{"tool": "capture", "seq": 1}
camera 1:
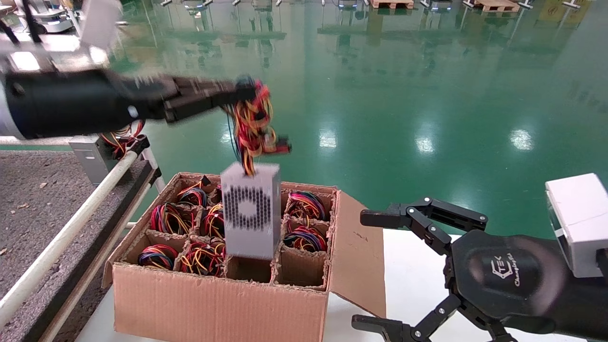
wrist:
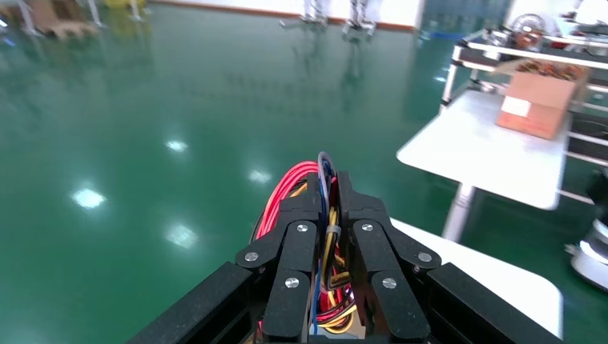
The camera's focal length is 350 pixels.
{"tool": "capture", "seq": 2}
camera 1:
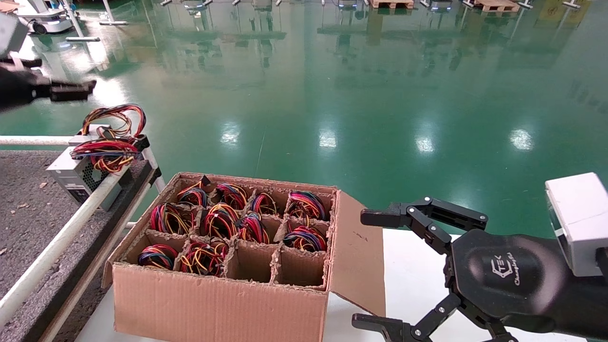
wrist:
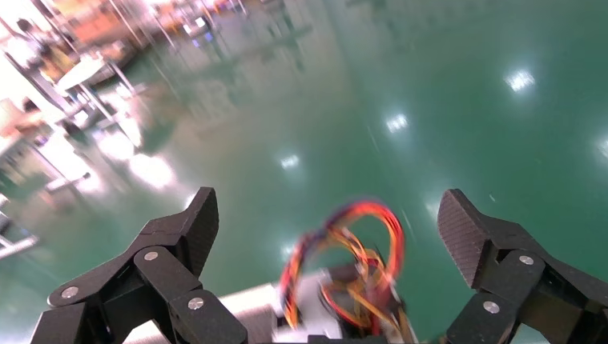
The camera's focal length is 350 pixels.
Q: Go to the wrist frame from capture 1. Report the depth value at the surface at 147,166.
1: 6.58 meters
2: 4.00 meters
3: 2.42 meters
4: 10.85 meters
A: 3: 2.42 meters
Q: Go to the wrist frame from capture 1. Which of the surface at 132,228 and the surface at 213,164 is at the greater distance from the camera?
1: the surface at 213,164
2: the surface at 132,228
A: 1: the surface at 213,164
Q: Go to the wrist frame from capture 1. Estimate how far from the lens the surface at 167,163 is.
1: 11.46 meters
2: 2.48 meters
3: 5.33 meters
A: 2: 2.48 meters
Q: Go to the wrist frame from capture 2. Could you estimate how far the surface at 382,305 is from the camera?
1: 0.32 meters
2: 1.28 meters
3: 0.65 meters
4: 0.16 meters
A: 1: 0.32 meters
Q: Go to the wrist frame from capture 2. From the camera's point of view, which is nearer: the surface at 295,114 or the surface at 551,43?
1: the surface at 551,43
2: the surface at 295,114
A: 1: the surface at 551,43
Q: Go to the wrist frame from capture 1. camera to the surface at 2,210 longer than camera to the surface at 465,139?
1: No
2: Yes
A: 2: Yes
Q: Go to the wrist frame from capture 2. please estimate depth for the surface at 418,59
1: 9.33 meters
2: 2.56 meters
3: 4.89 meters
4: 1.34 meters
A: 2: 2.56 meters
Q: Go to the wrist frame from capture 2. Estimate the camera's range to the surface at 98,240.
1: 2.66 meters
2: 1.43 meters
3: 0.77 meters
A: 1: 2.66 meters
